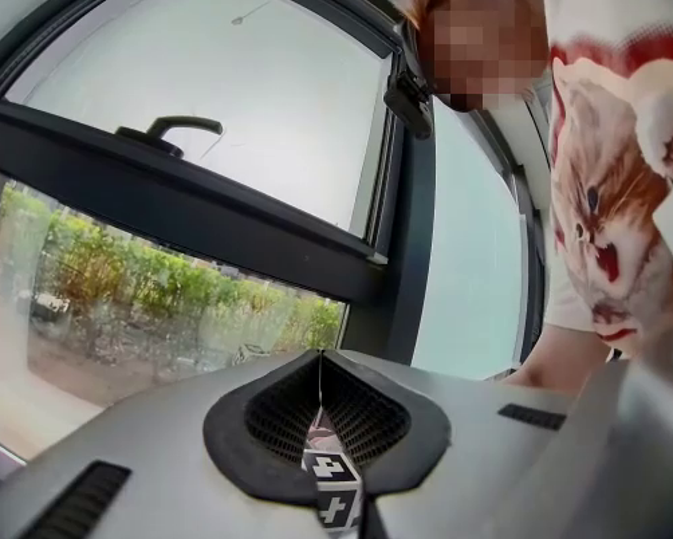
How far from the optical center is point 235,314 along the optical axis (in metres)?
0.285

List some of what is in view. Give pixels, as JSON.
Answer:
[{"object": "black window handle", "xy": [161, 125]}]

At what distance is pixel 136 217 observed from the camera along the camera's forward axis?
0.498ft

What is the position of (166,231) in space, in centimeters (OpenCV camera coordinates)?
(-18.0, -3.8, 17.2)

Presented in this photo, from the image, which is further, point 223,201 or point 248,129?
point 248,129

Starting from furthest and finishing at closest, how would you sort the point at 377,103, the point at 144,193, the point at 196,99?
the point at 377,103, the point at 196,99, the point at 144,193

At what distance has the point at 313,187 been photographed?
0.318m

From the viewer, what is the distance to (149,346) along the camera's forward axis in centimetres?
22.1

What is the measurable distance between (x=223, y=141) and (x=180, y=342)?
0.307 m

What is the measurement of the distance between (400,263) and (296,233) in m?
0.165

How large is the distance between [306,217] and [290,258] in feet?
0.180

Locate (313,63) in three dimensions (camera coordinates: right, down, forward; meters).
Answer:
(-0.042, -0.452, 0.316)

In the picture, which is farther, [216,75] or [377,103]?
[377,103]

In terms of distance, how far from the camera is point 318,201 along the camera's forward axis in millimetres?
323

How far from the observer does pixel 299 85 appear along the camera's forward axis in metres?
0.301

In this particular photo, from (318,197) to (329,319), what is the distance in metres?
0.216

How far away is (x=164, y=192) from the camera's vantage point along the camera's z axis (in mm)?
164

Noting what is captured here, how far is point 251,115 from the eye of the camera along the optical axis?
10.10 inches
